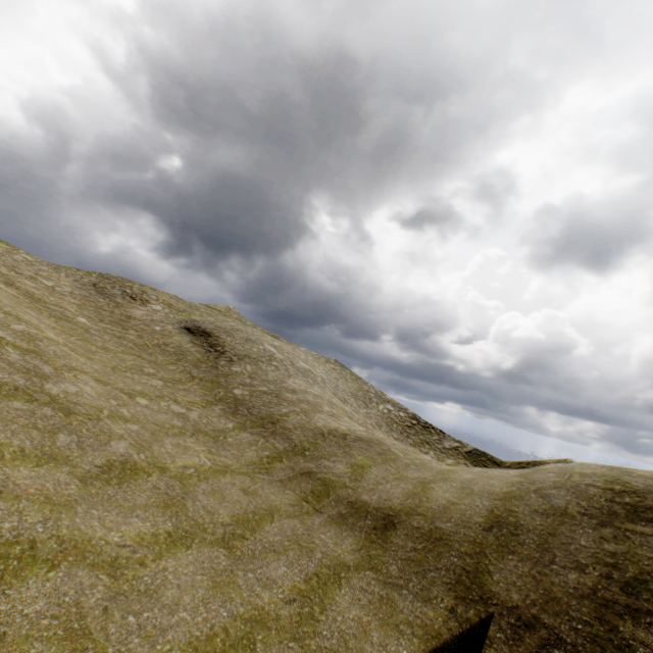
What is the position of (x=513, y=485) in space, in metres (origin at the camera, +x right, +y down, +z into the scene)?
(7.62, 6.45, 13.28)

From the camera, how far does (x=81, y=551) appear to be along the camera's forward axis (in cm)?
710

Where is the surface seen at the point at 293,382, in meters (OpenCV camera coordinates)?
(-2.73, 4.57, 26.86)

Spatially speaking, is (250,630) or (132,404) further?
(132,404)

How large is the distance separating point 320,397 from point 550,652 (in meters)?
19.5

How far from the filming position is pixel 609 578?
8969mm

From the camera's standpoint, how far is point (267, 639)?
23.3ft

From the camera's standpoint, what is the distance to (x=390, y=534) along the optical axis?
36.9ft

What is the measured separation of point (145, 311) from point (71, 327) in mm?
12794

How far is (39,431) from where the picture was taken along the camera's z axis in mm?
9633

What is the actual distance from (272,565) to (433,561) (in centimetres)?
486

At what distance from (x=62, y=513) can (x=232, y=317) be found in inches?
2180

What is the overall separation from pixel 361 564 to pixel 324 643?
258 centimetres

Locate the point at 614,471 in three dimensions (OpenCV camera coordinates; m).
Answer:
(11.95, 6.03, 13.53)

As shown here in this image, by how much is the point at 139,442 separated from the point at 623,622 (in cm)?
1506

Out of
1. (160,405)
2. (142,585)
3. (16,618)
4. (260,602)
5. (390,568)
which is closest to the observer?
(16,618)

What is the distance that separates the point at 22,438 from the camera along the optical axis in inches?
356

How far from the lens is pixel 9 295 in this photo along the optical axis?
1833cm

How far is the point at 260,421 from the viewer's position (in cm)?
1831

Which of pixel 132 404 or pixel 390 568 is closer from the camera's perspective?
pixel 390 568

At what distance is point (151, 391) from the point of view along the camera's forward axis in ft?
56.0

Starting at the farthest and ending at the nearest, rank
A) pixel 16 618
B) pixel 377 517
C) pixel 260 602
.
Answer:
pixel 377 517 > pixel 260 602 > pixel 16 618

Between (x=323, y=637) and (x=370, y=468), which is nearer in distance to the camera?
(x=323, y=637)
